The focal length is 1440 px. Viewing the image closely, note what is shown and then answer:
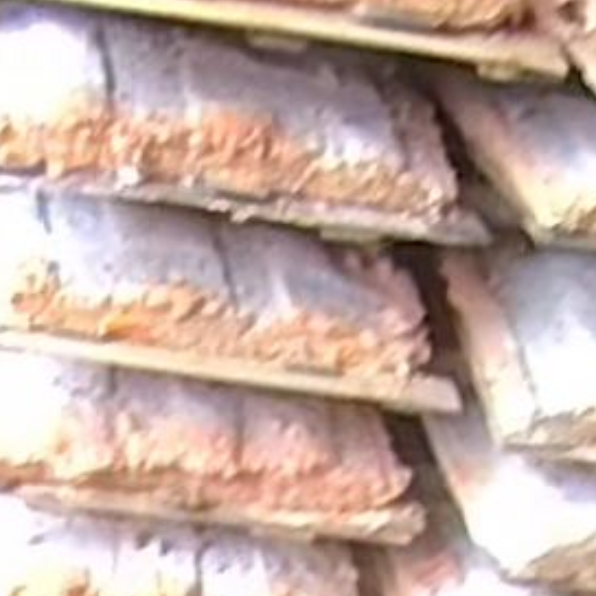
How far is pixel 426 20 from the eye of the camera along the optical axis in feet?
1.899

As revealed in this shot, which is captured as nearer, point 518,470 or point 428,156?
point 428,156

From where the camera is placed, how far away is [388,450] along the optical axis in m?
0.737

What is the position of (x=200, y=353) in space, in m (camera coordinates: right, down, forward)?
(-0.044, 0.025, 0.642)

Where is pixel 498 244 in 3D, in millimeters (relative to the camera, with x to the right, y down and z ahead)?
(100, -27, 735)

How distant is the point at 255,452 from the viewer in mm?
684

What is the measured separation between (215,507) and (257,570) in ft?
0.198

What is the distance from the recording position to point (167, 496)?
683 mm

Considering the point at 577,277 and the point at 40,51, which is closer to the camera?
the point at 40,51

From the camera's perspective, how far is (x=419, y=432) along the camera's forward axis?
762mm

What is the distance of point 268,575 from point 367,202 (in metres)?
0.219

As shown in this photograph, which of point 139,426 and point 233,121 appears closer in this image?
point 233,121

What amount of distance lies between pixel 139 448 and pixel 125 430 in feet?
0.056

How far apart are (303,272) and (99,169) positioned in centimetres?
12.3

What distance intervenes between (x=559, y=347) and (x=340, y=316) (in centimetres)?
10.4

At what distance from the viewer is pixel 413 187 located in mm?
621

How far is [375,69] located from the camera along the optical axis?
0.682 metres

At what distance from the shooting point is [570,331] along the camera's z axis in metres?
0.695

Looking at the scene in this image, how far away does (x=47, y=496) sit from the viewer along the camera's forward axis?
2.218 feet

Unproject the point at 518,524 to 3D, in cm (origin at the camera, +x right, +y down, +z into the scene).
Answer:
(10.4, 10.8, 70.0)

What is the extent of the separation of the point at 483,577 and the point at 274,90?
0.904 feet
